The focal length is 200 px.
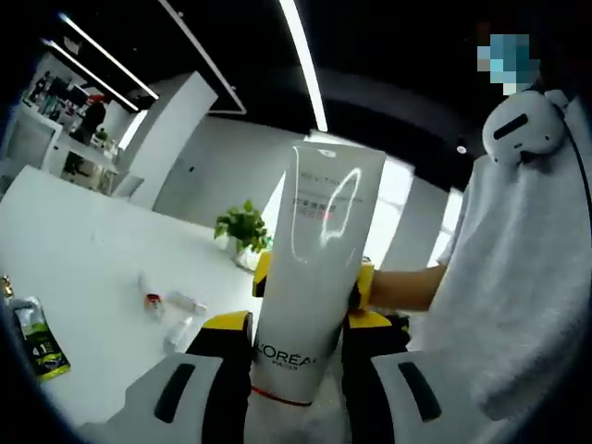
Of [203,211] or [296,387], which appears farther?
[203,211]

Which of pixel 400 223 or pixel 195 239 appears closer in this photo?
pixel 195 239

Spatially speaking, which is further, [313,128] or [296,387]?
[313,128]

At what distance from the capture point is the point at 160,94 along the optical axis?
2.103 m

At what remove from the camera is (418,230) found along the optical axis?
2458mm

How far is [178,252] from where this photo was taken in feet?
2.472

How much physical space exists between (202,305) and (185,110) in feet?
10.143

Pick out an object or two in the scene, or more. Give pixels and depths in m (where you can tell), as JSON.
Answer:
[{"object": "green sachet", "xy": [37, 338]}, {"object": "white table", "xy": [83, 277]}, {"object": "potted plant", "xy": [243, 227], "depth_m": 1.205}]

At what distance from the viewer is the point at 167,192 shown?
3.205 m

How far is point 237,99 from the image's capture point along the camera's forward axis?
9.332ft

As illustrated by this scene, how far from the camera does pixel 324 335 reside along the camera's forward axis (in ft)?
0.271

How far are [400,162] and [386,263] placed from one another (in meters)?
1.563

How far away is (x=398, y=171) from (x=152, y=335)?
316.2 cm

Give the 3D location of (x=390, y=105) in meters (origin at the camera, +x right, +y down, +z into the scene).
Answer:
(1.190, -1.508, 2.035)

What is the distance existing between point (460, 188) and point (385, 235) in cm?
177.3

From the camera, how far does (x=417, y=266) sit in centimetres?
236.4

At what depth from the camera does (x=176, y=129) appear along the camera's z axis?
7.685 feet

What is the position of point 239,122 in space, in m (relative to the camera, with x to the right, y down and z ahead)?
(-1.172, -1.920, 3.339)
